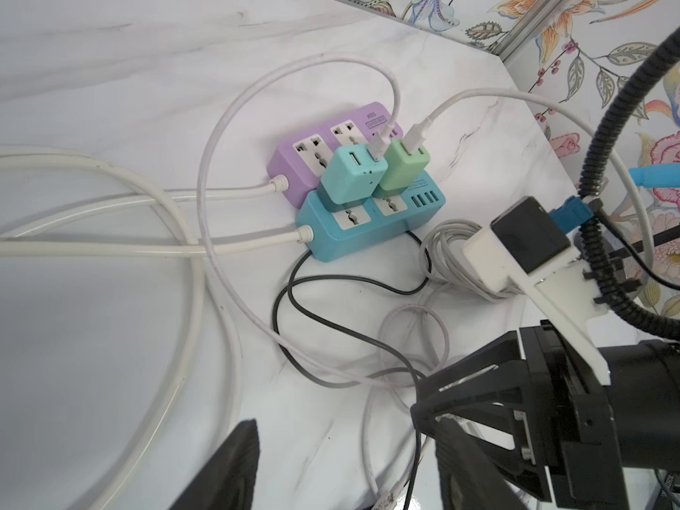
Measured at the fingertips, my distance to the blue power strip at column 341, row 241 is 165 mm.
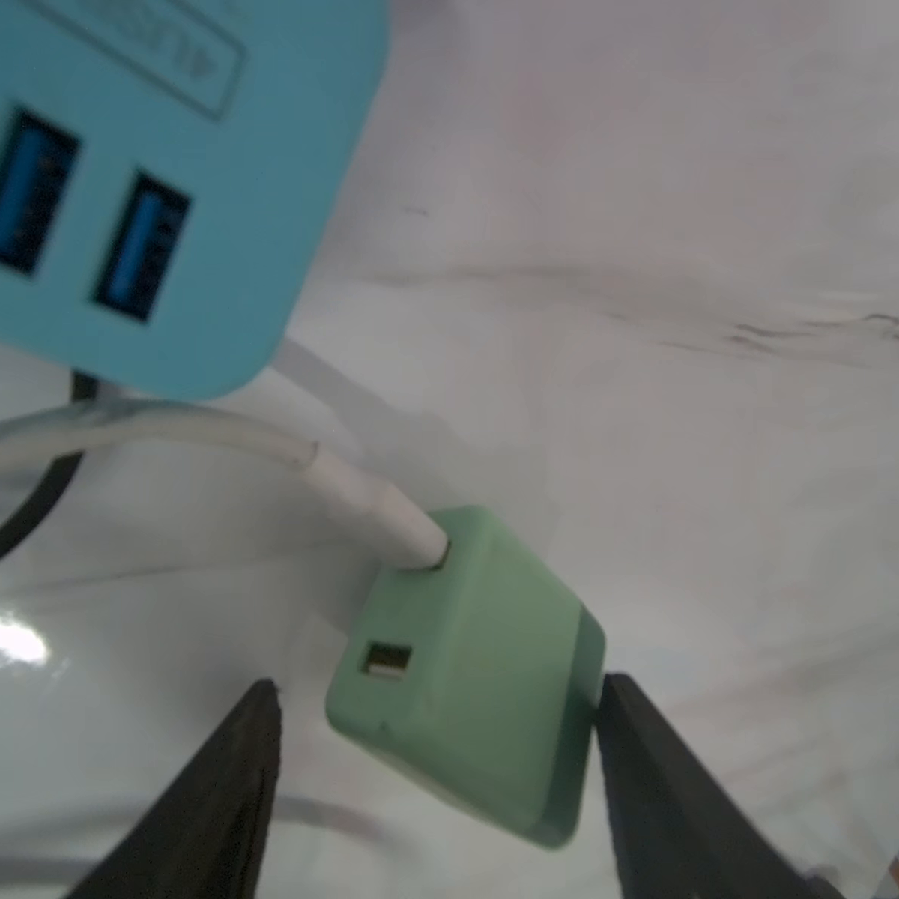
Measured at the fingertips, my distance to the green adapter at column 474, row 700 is 22 mm.
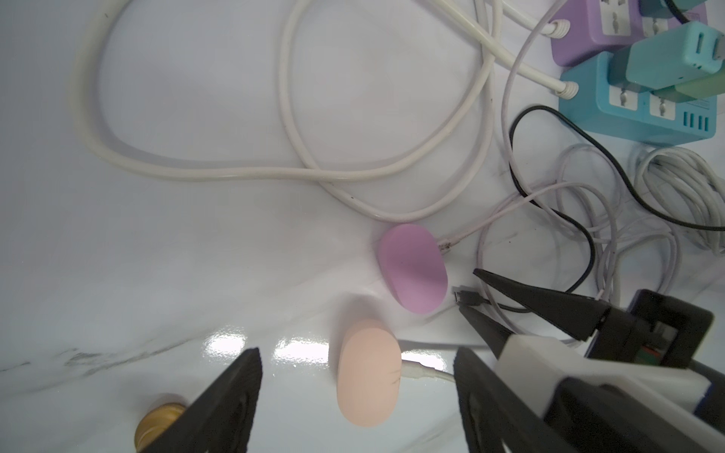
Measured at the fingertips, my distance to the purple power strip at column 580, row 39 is 293 mm.
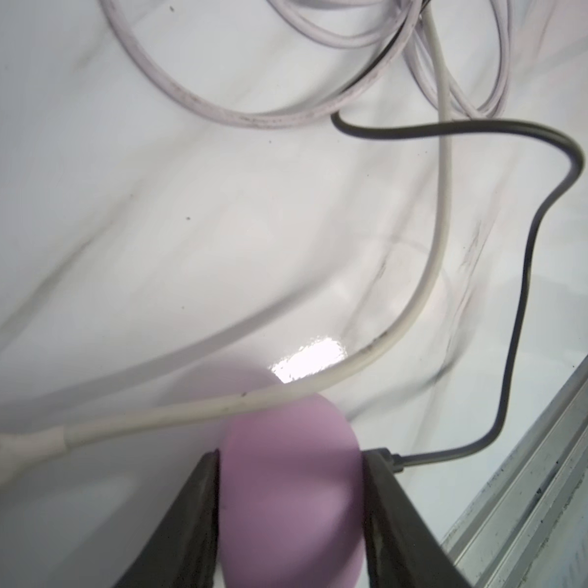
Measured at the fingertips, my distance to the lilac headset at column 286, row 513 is 19 mm.
